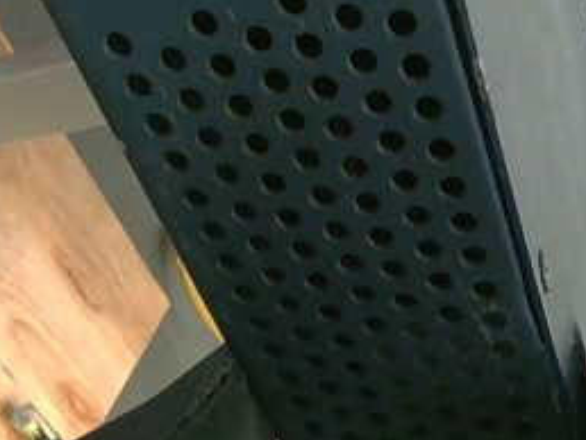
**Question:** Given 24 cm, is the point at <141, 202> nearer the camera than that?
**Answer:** no

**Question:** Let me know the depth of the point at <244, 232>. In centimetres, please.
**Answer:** 11.0 cm

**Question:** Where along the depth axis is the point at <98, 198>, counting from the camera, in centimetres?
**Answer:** 53.9 cm

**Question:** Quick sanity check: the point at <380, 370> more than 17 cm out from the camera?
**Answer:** no

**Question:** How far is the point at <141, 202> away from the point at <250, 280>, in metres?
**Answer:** 0.480 m

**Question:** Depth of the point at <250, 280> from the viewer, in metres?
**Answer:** 0.115 m

